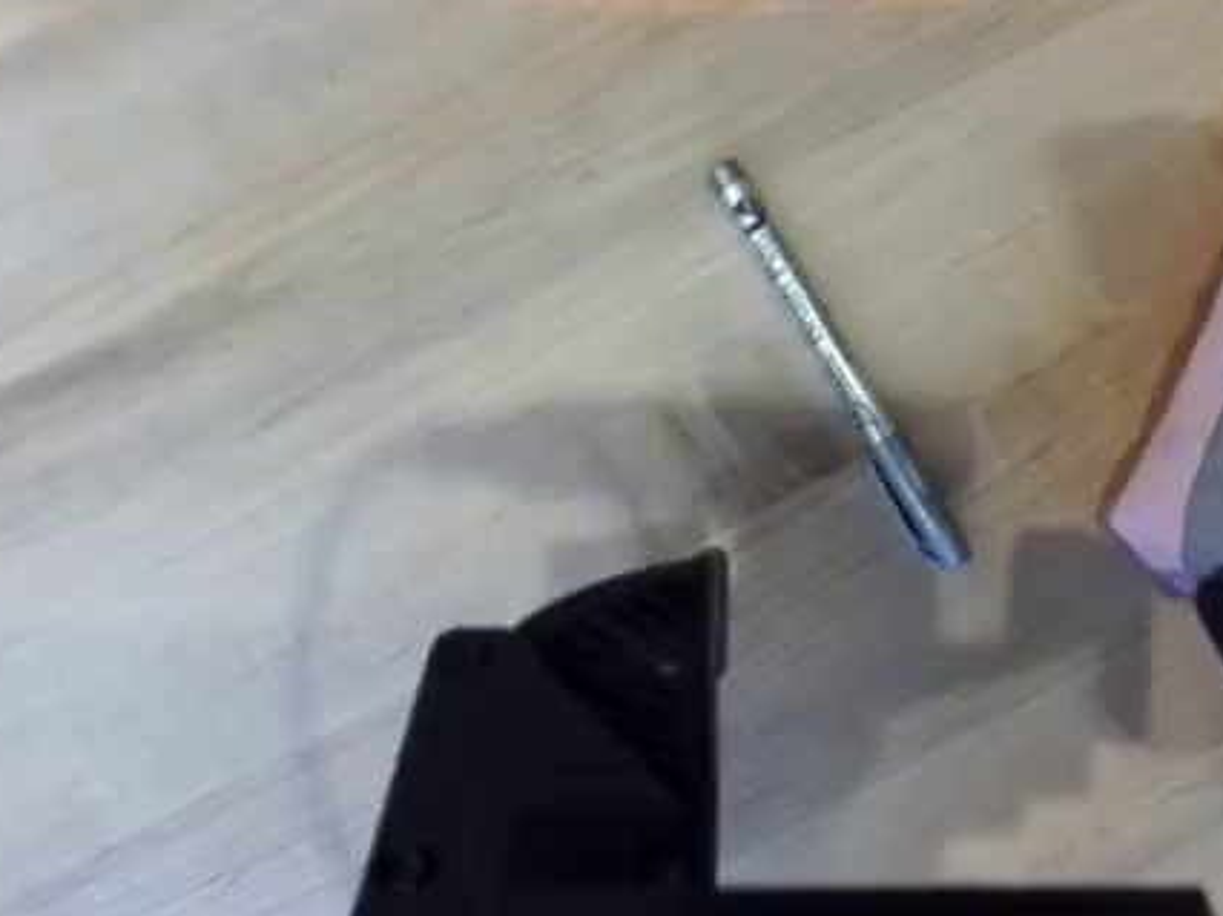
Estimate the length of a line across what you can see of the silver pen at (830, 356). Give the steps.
True span ≈ 14.2 cm
Endpoints: (717, 164), (955, 567)
Span in the image = √((955 - 717)² + (567 - 164)²) = 468 px
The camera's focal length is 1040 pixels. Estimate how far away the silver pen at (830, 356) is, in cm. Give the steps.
Distance = focal length · true span / span in the image = 1040 · 14.2 / 468 = 31.6 cm
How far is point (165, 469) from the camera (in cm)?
31.2
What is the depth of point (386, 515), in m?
0.316
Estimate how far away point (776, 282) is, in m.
0.320
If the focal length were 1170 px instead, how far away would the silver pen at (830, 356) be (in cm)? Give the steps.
Distance = focal length · true span / span in the image = 1170 · 14.2 / 468 = 35.5 cm
